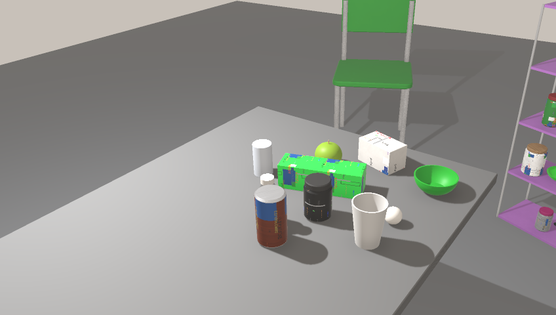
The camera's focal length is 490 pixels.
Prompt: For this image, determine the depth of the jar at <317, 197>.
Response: 1079 millimetres

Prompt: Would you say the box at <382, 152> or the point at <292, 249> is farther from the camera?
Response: The box at <382, 152>

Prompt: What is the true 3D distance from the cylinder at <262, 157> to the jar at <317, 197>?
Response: 243 millimetres

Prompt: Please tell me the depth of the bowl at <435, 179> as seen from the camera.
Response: 1242 millimetres

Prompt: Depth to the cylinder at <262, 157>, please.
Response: 1268 millimetres

